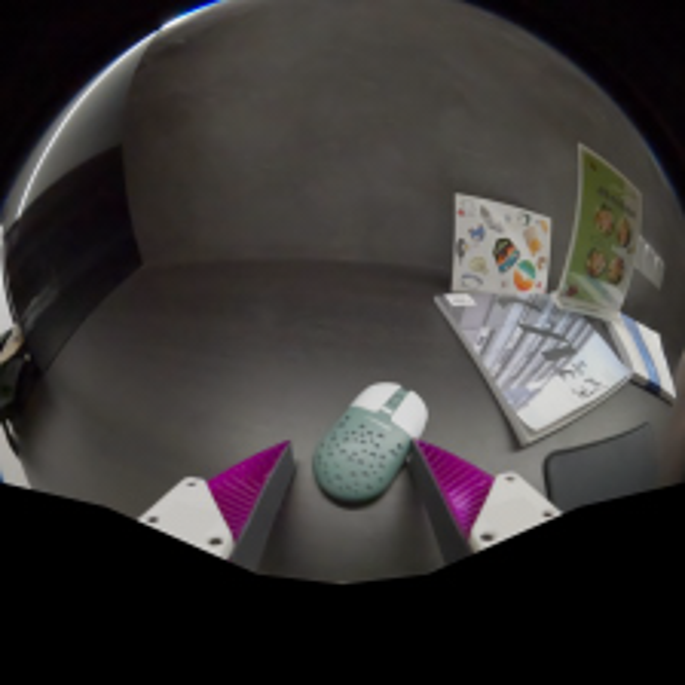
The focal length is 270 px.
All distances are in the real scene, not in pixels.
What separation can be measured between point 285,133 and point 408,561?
0.55m

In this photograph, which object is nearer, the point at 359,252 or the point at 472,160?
the point at 472,160

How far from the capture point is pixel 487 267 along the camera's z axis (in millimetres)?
364

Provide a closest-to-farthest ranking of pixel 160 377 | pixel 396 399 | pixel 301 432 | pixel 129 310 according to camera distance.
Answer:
pixel 396 399 < pixel 301 432 < pixel 160 377 < pixel 129 310

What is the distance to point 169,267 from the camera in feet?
1.65

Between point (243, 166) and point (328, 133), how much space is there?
162mm

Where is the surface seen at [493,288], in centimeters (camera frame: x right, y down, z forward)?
(24.4, -8.5, 37.8)

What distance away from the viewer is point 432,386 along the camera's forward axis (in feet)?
0.83

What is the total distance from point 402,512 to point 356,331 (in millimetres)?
209

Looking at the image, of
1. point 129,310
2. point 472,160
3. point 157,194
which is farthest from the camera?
point 157,194

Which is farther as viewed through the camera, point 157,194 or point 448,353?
point 157,194

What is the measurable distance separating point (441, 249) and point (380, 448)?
372 mm

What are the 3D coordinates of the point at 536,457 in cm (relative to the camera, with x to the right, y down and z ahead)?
(18.0, 10.8, 18.1)

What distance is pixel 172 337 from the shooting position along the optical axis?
1.023 feet

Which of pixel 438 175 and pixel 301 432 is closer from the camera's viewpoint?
pixel 301 432

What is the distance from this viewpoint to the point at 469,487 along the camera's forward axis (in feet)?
0.31

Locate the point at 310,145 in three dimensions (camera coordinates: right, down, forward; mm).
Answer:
(-52, -314, 340)

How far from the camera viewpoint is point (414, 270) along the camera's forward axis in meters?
0.45

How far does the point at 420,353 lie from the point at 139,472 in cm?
32.1

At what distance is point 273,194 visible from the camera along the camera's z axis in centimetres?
40.2

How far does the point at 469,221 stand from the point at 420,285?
131 mm

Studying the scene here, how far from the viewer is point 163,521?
0.06 metres

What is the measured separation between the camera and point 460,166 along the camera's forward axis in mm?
321
